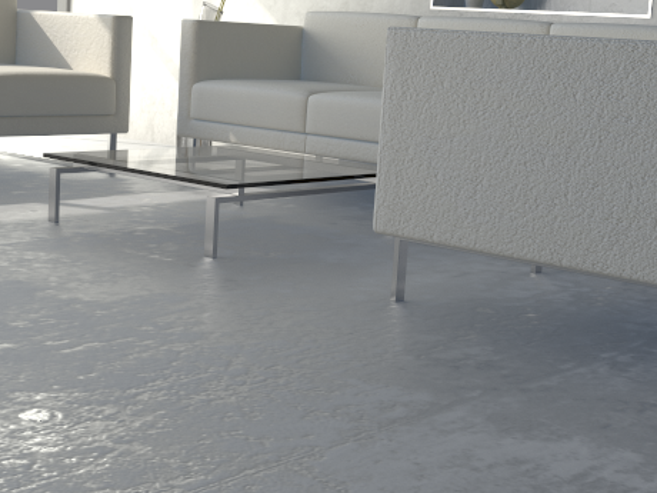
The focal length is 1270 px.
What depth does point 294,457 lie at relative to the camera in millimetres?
1732

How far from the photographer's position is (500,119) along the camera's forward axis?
249 cm

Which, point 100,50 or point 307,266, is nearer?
point 307,266

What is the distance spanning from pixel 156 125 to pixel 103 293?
348 cm

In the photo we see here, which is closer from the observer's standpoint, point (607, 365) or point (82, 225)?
point (607, 365)

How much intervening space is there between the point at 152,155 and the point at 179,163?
211 millimetres

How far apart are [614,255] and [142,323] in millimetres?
904

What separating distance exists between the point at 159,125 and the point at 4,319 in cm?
373

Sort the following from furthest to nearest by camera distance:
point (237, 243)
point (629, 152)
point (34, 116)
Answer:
point (34, 116)
point (237, 243)
point (629, 152)

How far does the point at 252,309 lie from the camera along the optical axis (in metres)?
2.62

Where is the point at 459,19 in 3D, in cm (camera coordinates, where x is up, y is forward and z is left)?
(83, 465, -48)

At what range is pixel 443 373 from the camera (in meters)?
2.22

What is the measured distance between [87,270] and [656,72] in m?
1.36

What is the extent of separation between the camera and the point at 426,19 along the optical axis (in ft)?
15.6

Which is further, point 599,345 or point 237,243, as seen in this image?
point 237,243

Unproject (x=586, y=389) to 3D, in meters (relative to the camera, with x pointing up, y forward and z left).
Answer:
(-0.24, 2.17, -0.44)

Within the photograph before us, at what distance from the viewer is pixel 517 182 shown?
2.48 metres

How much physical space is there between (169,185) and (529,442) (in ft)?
9.37

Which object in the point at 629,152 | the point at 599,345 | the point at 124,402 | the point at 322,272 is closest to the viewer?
the point at 124,402

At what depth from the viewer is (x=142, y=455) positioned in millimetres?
1703

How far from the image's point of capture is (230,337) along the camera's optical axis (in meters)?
2.37

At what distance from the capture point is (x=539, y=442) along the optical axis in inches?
73.6

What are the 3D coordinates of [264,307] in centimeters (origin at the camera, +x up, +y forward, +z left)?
(-13, 265, 13)
